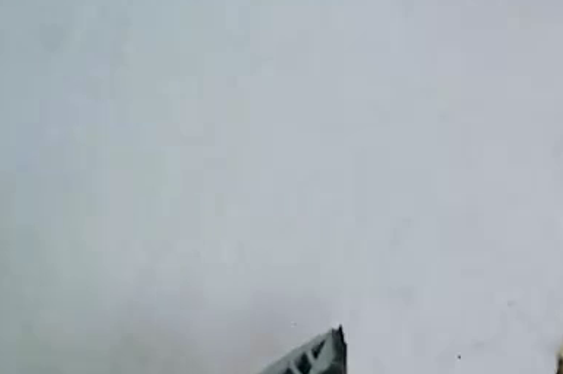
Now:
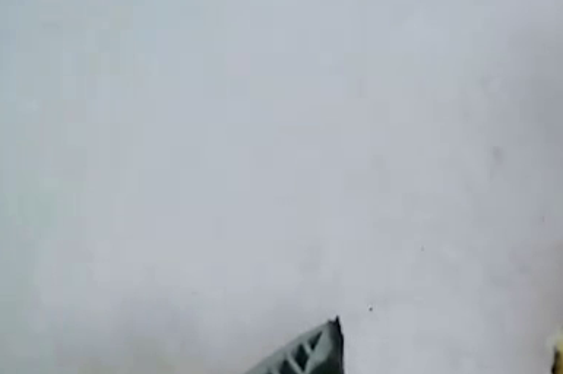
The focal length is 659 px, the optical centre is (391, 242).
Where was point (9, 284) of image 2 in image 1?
[119, 292]
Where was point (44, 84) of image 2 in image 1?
[161, 104]
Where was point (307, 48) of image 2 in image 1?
[406, 91]
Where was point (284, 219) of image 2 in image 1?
[375, 256]
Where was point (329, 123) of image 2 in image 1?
[423, 165]
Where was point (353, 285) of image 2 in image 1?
[436, 327]
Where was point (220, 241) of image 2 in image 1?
[313, 271]
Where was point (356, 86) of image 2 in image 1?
[450, 132]
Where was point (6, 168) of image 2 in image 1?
[122, 182]
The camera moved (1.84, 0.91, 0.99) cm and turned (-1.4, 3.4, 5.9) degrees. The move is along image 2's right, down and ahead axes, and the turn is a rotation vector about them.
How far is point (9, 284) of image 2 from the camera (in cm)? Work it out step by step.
In image 1: (119, 292)
Lens distortion: small
With the camera's turn undone = (119, 292) rotated by (1.4, -3.4, -5.9) degrees = (79, 307)
Shift in x = 79 - 9 = 70 px
Pixels from centre = 79 - 391 = -312 px
Depth = (focal length × move right - pixels from centre × move ahead) / shift = (659 × 1.84 - (-312) × 0.99) / 70 = (1212.56 - (-308.88)) / 70 = 1521.44 / 70 = 21.7 cm
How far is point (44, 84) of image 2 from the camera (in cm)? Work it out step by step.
In image 1: (161, 104)
Lens distortion: small
With the camera's turn undone = (161, 104) rotated by (1.4, -3.4, -5.9) degrees = (101, 111)
Shift in x = 101 - 44 = 57 px
Pixels from centre = 101 - 391 = -290 px
Depth = (focal length × move right - pixels from centre × move ahead) / shift = (659 × 1.84 - (-290) × 0.99) / 57 = (1212.56 - (-287.1)) / 57 = 1499.66 / 57 = 26.3 cm
